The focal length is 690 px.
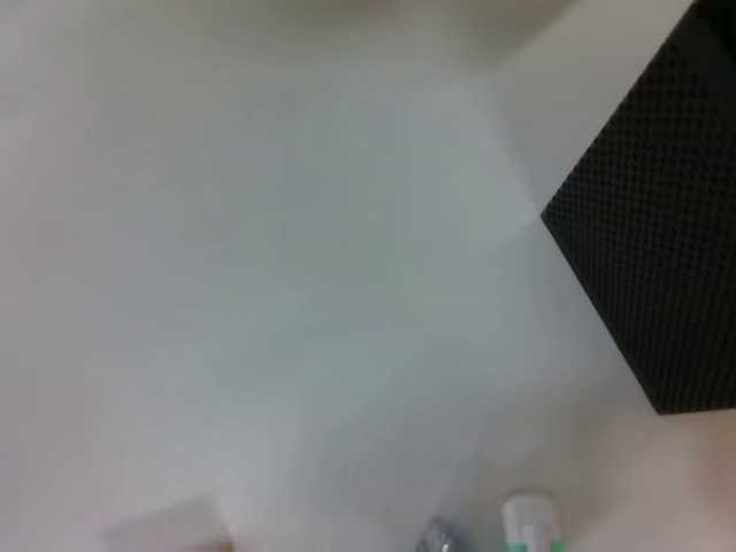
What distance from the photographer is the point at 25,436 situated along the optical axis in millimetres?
209

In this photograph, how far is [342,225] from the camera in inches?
8.79

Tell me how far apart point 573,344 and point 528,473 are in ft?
0.135

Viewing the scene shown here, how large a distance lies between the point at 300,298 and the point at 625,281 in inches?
3.76

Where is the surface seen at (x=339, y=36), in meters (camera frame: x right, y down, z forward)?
(-0.012, -0.082, 0.238)

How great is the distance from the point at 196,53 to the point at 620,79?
14.2cm

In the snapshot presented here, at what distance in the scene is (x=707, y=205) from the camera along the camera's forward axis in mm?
140

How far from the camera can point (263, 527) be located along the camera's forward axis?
203 mm

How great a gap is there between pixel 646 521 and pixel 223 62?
196 mm

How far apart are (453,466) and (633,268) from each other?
77 millimetres

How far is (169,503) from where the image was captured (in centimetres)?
20.4

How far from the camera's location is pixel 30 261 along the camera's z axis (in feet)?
0.726

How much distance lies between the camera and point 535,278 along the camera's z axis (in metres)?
0.219

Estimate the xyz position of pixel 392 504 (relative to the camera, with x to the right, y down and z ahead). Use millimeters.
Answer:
(5, 66, 204)

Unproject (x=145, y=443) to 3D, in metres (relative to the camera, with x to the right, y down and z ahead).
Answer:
(-0.068, 0.049, 0.208)

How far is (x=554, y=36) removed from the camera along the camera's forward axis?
9.34 inches

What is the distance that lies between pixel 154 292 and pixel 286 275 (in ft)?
0.136

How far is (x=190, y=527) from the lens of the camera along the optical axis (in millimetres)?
203
